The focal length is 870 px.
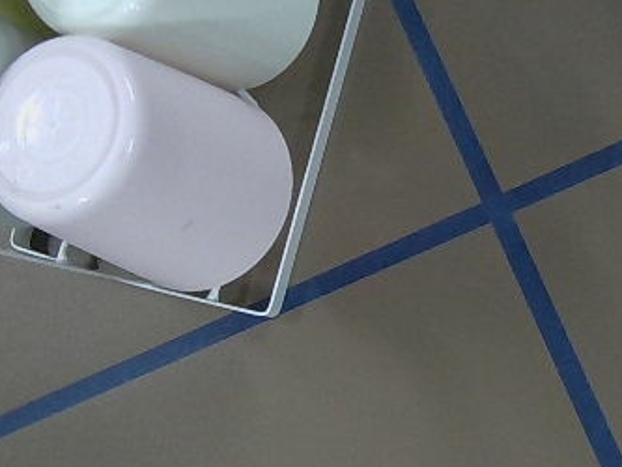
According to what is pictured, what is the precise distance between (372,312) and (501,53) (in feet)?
0.43

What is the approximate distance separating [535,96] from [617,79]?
0.118 ft

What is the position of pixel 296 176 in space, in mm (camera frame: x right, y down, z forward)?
(-7, -26, 401)

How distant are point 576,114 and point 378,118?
0.09 m

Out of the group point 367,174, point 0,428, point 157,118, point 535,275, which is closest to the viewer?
point 157,118

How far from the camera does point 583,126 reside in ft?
1.22

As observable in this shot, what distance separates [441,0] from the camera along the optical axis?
39.8 cm

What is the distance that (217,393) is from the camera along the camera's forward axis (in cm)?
39.8

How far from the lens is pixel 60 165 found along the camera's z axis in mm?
250

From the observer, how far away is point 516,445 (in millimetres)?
360

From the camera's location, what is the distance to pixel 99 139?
9.73 inches

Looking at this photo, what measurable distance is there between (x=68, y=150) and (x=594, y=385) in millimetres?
231

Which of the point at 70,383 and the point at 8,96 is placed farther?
the point at 70,383

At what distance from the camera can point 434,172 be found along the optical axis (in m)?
0.39

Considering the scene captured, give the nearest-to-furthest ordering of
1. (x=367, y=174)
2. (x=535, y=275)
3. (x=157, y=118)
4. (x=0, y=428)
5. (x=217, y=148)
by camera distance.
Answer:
(x=157, y=118), (x=217, y=148), (x=535, y=275), (x=367, y=174), (x=0, y=428)

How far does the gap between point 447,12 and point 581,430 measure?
195 mm

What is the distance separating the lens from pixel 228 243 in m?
0.29

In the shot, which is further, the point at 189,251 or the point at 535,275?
the point at 535,275

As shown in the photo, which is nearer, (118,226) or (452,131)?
(118,226)

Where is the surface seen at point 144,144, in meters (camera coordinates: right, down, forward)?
(-0.046, -0.025, 0.249)

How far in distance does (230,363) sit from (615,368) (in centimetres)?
16.9

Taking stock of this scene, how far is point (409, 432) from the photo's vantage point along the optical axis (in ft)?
1.22

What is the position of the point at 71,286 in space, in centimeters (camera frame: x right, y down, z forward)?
(-11.3, 2.5, 42.5)
